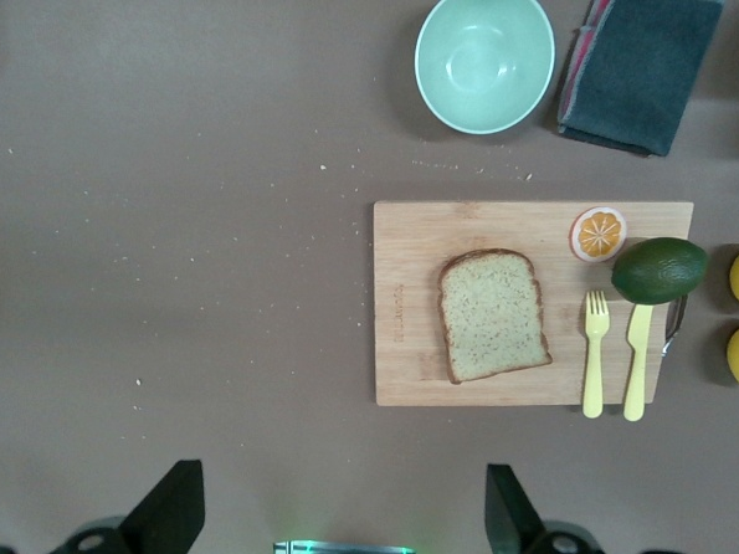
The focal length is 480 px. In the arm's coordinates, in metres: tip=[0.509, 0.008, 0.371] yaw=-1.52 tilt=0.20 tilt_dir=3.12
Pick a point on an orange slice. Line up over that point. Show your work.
Orange slice: pixel (599, 229)
Spot straight below the gripper: (371, 248)
Error right in the picture: about 0.234 m
Error up in the picture: about 0.023 m
Picture right, in the arm's axes = (cos(yaw), sin(yaw)) = (cos(-1.52), sin(-1.52)) = (0.051, -0.999)
Picture up, in the arm's axes = (-sin(yaw), cos(yaw)) = (0.999, 0.051)
Move = error right * picture right + error up * picture up = 0.234 * (0.051, -0.999) + 0.023 * (0.999, 0.051) = (0.035, -0.233) m
Target = tip + move = (0.509, 0.008) + (0.035, -0.233) = (0.544, -0.225) m
Length of the move = sqrt(0.035^2 + (-0.233)^2) = 0.236 m
Lined up to begin with (within 0.02 m)? 0.236 >= 0.02, so no
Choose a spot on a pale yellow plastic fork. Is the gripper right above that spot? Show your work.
Pale yellow plastic fork: pixel (596, 311)
Spot straight below the gripper: (371, 248)
Error right in the picture: about 0.243 m
Error up in the picture: about -0.066 m
Picture right, in the arm's axes = (cos(yaw), sin(yaw)) = (cos(-1.52), sin(-1.52)) = (0.051, -0.999)
Picture up, in the arm's axes = (-sin(yaw), cos(yaw)) = (0.999, 0.051)
Move = error right * picture right + error up * picture up = 0.243 * (0.051, -0.999) + (-0.066) * (0.999, 0.051) = (-0.054, -0.246) m
Target = tip + move = (0.509, 0.008) + (-0.054, -0.246) = (0.455, -0.238) m
Length of the move = sqrt((-0.054)^2 + (-0.246)^2) = 0.252 m
Lined up (within 0.02 m)? 0.252 >= 0.02, so no
